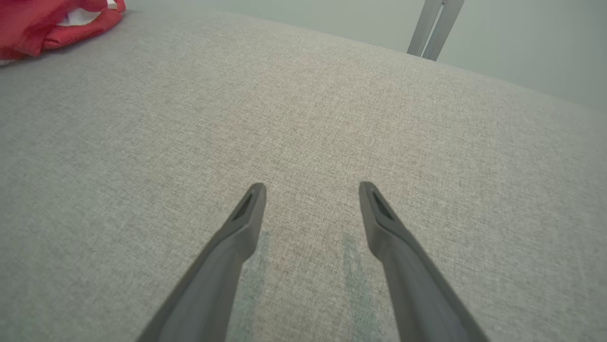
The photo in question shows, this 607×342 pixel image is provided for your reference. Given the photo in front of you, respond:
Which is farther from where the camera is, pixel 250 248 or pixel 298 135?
pixel 298 135

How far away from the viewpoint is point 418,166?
167 millimetres

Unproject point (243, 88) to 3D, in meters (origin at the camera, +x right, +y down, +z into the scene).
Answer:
(-0.055, -0.075, 0.215)

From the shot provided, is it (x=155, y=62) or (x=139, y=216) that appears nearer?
(x=139, y=216)

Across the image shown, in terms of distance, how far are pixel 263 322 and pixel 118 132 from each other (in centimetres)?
17.3

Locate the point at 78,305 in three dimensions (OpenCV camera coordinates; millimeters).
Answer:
(-114, 69, 113)

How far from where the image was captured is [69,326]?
10.8cm

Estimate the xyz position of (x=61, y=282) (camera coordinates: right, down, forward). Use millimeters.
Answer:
(-129, 60, 118)

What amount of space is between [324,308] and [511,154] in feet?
0.62

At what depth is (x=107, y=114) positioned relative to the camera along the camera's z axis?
0.616 ft

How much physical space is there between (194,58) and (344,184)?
0.21 m

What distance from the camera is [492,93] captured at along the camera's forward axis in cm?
24.9

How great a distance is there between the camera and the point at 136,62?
238 mm

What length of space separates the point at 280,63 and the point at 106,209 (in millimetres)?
202

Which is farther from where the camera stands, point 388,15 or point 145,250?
point 388,15

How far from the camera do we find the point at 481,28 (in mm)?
490

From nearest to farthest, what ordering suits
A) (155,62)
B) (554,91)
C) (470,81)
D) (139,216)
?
(139,216)
(155,62)
(470,81)
(554,91)

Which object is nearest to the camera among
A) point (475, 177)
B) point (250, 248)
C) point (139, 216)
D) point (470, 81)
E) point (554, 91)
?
point (250, 248)

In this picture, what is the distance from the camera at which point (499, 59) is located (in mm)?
512

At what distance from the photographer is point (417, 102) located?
219 millimetres

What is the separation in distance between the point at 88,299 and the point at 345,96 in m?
0.23

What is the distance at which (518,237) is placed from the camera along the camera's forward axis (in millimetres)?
138

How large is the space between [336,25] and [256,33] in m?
0.38
